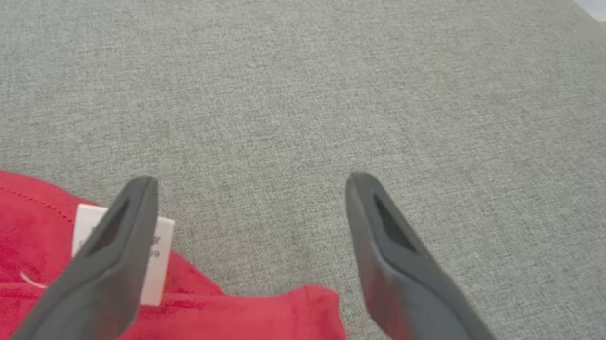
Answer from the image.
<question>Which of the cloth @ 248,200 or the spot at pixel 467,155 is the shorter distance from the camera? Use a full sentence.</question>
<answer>Of the spot at pixel 467,155 and the cloth @ 248,200, the one nearer the lens is the cloth @ 248,200.</answer>
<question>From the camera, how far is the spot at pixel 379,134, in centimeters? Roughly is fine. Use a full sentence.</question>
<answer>The range from the camera to the spot at pixel 379,134 is 22 centimeters.</answer>
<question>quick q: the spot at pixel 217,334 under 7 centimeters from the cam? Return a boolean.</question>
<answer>False</answer>
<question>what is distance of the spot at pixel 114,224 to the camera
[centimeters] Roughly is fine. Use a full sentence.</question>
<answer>The spot at pixel 114,224 has a depth from the camera of 9 centimeters.</answer>
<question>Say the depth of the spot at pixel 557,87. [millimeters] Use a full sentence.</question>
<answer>The spot at pixel 557,87 is at a depth of 260 millimeters.</answer>
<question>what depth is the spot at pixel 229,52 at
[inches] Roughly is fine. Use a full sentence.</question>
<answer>Seen from the camera, the spot at pixel 229,52 lies at a depth of 9 inches.</answer>
